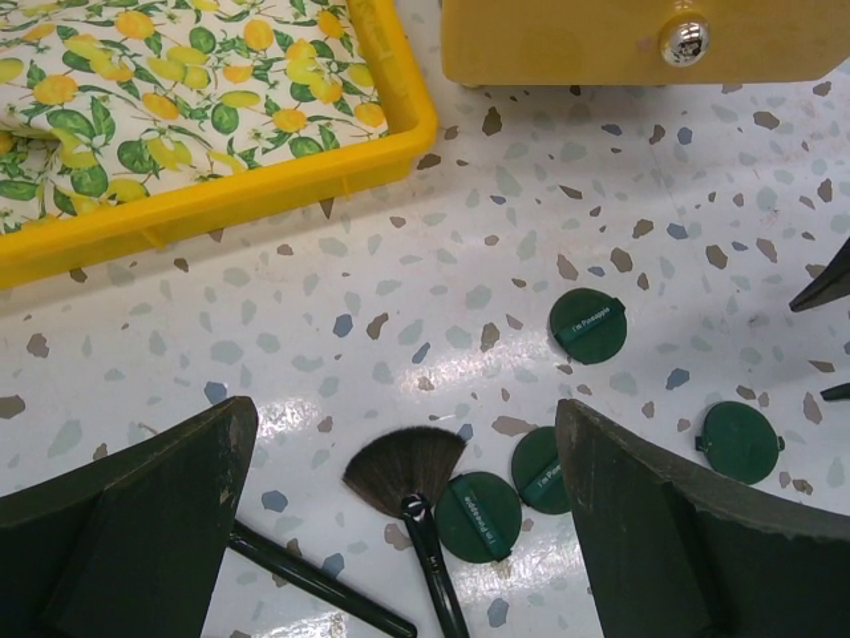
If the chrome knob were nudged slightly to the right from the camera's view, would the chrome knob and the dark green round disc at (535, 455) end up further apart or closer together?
Further apart
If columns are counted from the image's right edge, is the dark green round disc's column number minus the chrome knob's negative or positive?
Positive
